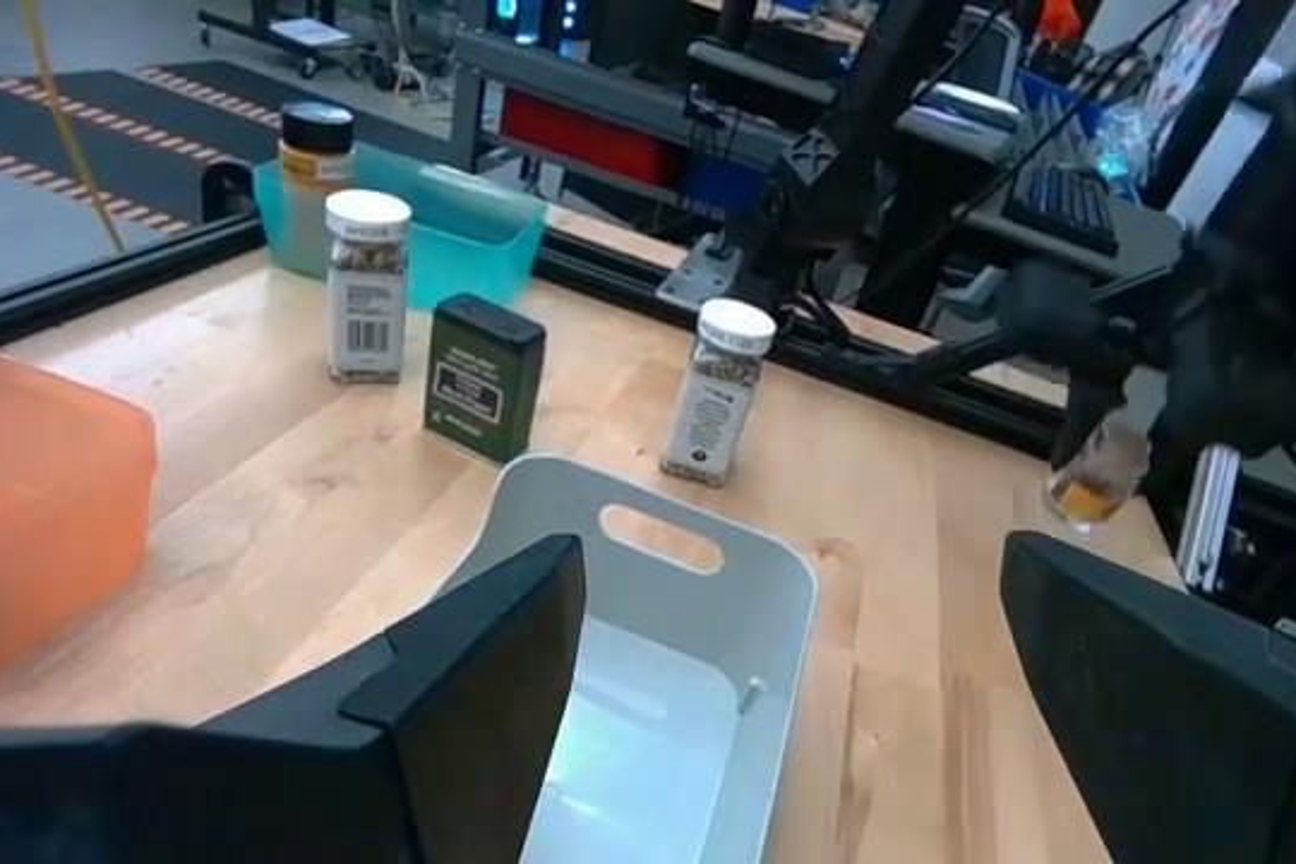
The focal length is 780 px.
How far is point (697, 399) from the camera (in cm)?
45.7
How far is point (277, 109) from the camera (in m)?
3.18
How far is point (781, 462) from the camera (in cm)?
53.3
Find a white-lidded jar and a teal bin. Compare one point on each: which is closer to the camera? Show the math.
White-lidded jar: pixel (366, 214), depth ≈ 42.5 cm
Teal bin: pixel (474, 267), depth ≈ 54.7 cm
Depths: 42.5 < 54.7
Closer: white-lidded jar
